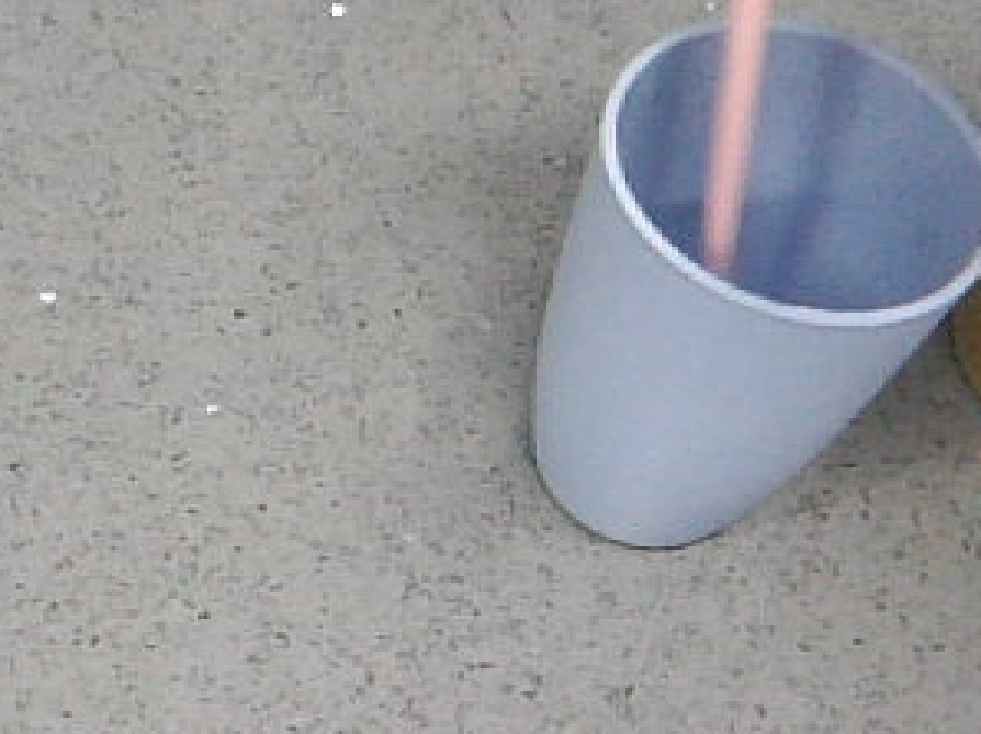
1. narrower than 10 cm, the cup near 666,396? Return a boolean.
True
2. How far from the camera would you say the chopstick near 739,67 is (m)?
0.313 m from the camera.
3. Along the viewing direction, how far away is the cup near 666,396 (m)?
Somewhere near 0.323 m.
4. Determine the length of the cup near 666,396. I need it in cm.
11.5 cm or so.
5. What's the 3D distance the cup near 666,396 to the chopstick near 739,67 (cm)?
Approximately 6.4 cm.
